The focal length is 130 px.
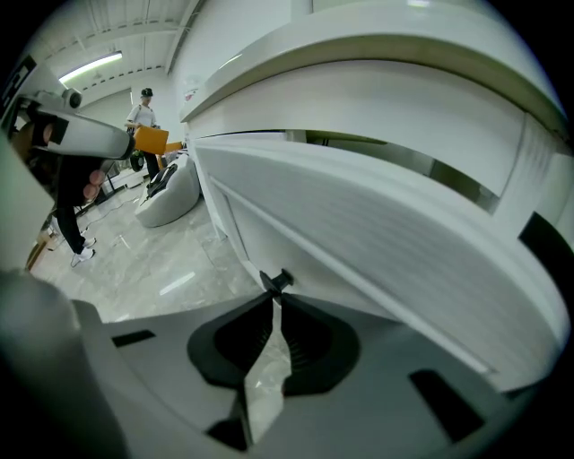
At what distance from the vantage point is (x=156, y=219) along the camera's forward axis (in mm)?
1029

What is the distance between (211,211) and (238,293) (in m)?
0.502

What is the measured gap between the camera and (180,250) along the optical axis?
2.907 feet

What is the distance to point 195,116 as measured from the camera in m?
0.378

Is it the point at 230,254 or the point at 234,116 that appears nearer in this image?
the point at 234,116

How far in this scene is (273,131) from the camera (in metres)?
0.206

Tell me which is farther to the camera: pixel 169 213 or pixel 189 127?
pixel 169 213

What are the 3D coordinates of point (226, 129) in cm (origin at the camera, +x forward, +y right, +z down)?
(28.8, -14.4, -25.7)

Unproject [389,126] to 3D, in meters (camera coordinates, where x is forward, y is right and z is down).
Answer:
(0.095, 0.107, -0.102)

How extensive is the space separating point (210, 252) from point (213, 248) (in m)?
0.036

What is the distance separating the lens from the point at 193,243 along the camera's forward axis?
93.2 centimetres

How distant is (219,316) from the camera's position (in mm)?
65

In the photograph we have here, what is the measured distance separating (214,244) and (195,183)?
765 mm

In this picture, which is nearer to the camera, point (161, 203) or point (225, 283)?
point (225, 283)

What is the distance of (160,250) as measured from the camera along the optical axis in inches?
35.14

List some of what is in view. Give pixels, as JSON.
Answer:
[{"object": "small black knob", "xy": [281, 280]}]

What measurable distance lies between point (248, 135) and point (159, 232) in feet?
4.637

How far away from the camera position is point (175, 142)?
2399 mm
